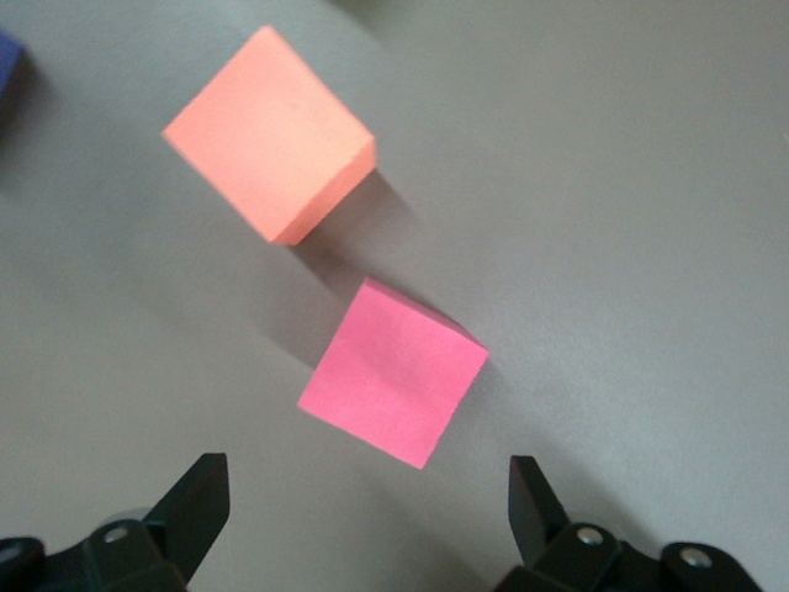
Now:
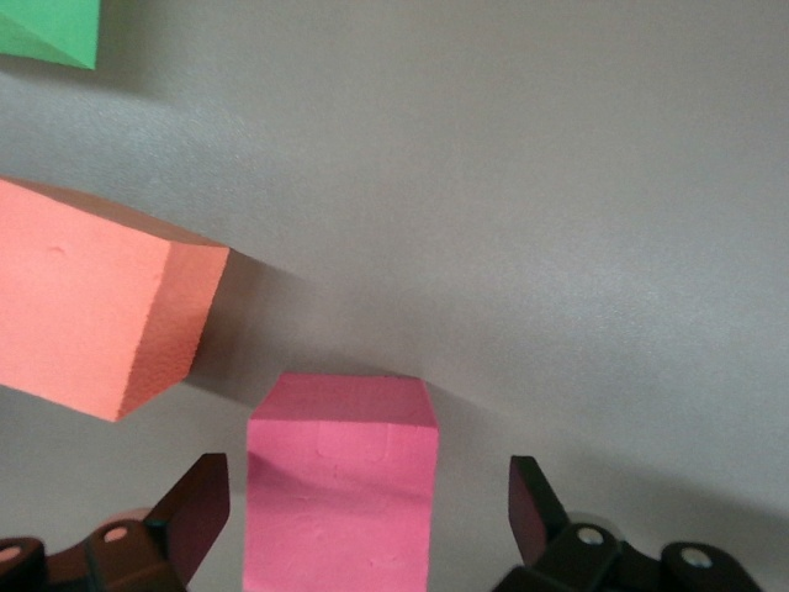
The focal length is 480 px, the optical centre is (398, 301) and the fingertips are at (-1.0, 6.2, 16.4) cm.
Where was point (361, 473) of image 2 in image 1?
[421, 359]
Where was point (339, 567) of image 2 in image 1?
[372, 420]
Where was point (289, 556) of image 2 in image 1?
[342, 395]
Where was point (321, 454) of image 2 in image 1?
[400, 333]
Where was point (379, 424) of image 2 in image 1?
[450, 331]
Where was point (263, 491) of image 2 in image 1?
[349, 337]
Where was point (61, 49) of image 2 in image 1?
out of view
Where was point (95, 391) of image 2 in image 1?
[269, 214]
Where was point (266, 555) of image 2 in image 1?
[326, 387]
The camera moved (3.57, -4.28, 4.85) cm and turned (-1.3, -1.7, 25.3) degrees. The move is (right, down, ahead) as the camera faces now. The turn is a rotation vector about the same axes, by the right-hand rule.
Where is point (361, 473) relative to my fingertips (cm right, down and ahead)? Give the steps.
In image 1: (421, 359)
Lens distortion: small
Corrected for the turn = (421, 359) rotated by (1.3, 1.7, -25.3) degrees = (455, 330)
Disparity in y = 330 − 473 = -143 px
Pixels from centre = 330 − 301 = 29 px
Depth = (focal length × move down − pixels from centre × move ahead) ÷ disparity = (480 × (-4.28) − 29 × 4.85) ÷ (-143) = (-2054.4 − 140.65) ÷ (-143) = -2195.05 ÷ (-143) = 15.4 cm
Right of the camera = (x − centre x) × depth ÷ focal length = (361 − 398) × 15.4 ÷ 480 = -1.2 cm
Down from the camera = (y − centre y) × depth ÷ focal length = (473 − 301) × 15.4 ÷ 480 = 5.5 cm
From the fingertips = (right, down, depth) − fingertips = (-1.2, 5.5, 15.4) − (-1.0, 6.2, 16.4) = (-0.2, -0.7, -1.0) cm
Between the fingers? yes
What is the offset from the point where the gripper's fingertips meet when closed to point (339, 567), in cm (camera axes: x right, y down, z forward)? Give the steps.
In image 1: (372, 420)
Lens distortion: small
Corrected for the turn = (372, 420) rotated by (1.3, 1.7, -25.3) degrees = (437, 406)
Disparity in y = 406 − 567 = -161 px
Pixels from centre = 406 − 301 = 105 px
Depth = (focal length × move down − pixels from centre × move ahead) ÷ disparity = (480 × (-4.28) − 105 × 4.85) ÷ (-161) = (-2054.4 − 509.25) ÷ (-161) = -2563.65 ÷ (-161) = 15.9 cm
Right of the camera = (x − centre x) × depth ÷ focal length = (339 − 398) × 15.9 ÷ 480 = -2.0 cm
Down from the camera = (y − centre y) × depth ÷ focal length = (567 − 301) × 15.9 ÷ 480 = 8.8 cm
From the fingertips = (right, down, depth) − fingertips = (-2.0, 8.8, 15.9) − (-1.0, 6.2, 16.4) = (-1.0, 2.6, -0.5) cm
Between the fingers? no
